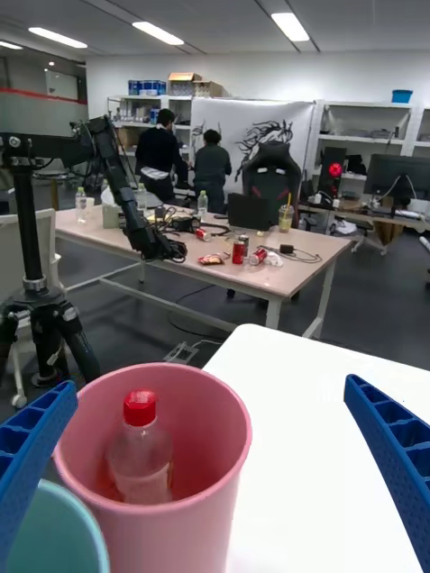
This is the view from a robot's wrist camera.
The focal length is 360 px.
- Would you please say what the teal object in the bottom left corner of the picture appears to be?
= It appears to be a teal, round-rimmed container, like a cup or bin.
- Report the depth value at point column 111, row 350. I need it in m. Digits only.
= 2.25
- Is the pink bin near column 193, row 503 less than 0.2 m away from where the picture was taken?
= No.
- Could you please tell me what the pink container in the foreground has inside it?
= There is a clear bottle with a red cap inside the pink container.
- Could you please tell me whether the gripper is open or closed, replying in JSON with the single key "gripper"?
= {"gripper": "open"}
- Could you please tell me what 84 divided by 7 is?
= It is 12.
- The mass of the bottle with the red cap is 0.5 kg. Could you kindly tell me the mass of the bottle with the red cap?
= The mass of the bottle with the red cap is 0.5 kg.
